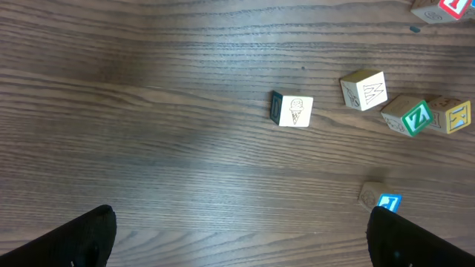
A curtain drawn across the picture starting from the right side would cover which first, the ice-cream drawing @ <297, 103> or the teal-sided cube @ <408, 116>?
Answer:
the teal-sided cube
Is it false or true that the ice-cream drawing lies on the side of the teal-sided cube @ <408, 116> opposite the left?
Answer:
false
